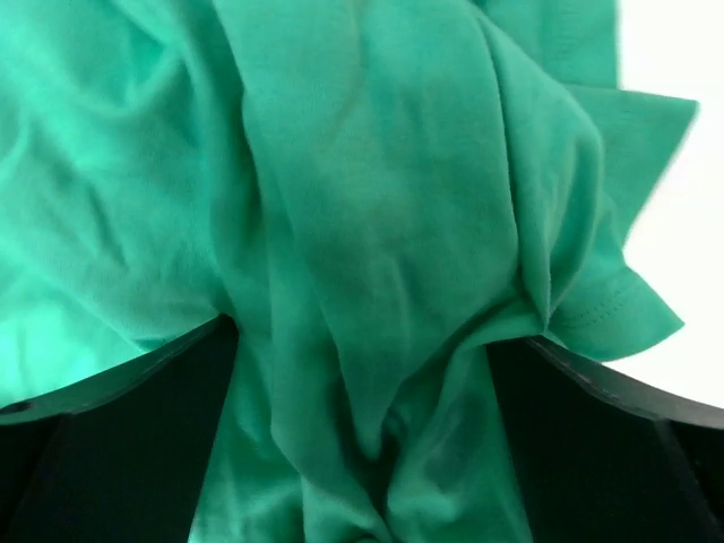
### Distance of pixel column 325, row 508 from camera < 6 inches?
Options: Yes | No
Yes

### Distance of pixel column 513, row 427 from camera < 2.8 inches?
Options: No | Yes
No

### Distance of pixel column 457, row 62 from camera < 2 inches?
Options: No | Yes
No

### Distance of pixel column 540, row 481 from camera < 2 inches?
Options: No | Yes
No

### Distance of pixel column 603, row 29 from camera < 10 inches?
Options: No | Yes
Yes

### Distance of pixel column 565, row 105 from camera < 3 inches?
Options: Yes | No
No

